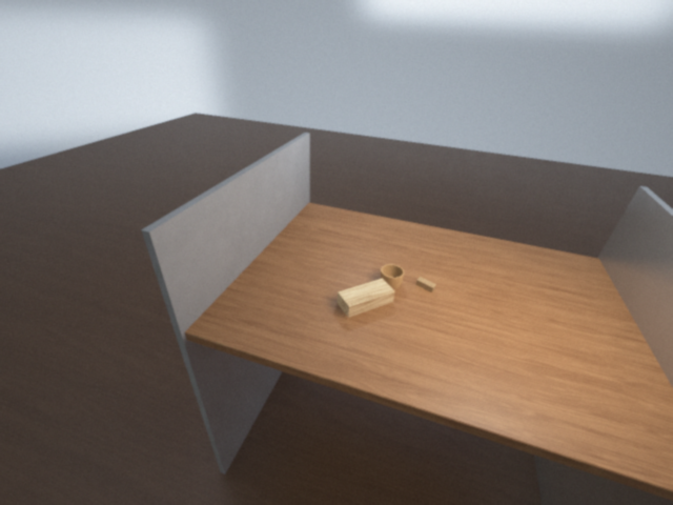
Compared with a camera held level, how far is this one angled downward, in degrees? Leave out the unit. 34
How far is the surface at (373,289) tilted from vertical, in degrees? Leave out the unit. 90
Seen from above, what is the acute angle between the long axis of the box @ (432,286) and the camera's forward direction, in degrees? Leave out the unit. 51
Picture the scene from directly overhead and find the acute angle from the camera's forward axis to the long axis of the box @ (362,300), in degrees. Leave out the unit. 61
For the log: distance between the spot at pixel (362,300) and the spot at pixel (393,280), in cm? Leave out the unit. 14
